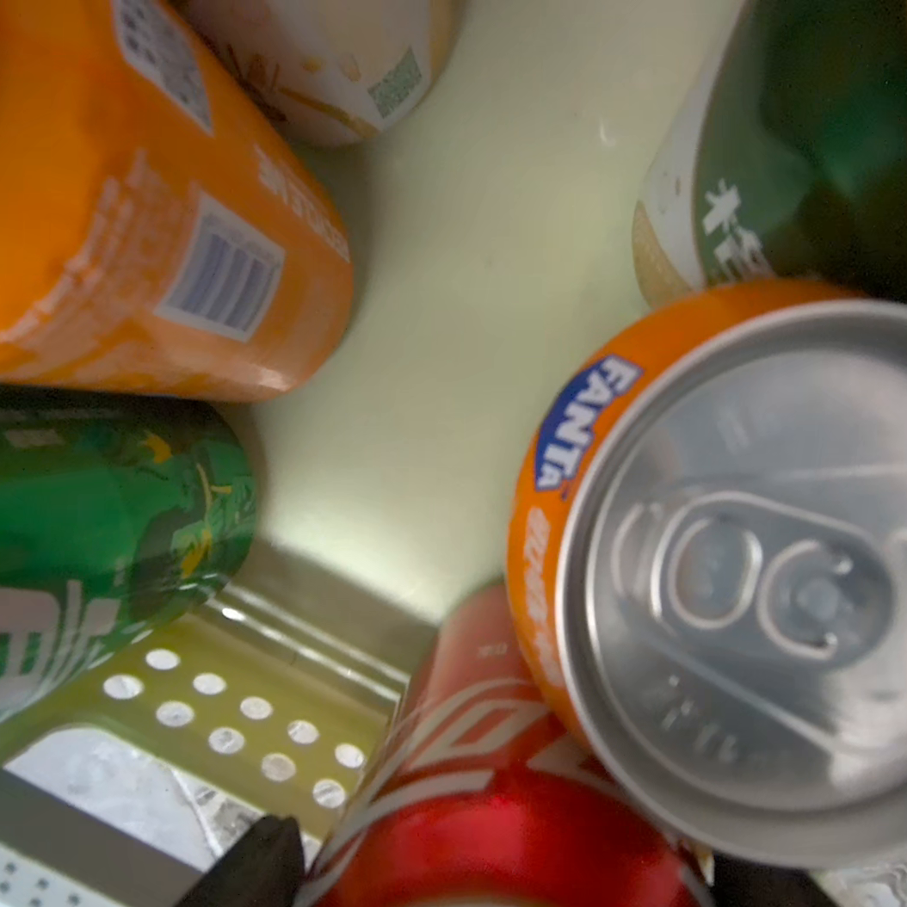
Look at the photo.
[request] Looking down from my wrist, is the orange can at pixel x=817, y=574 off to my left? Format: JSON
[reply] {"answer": false}
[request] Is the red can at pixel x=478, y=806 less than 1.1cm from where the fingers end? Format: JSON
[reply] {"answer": false}
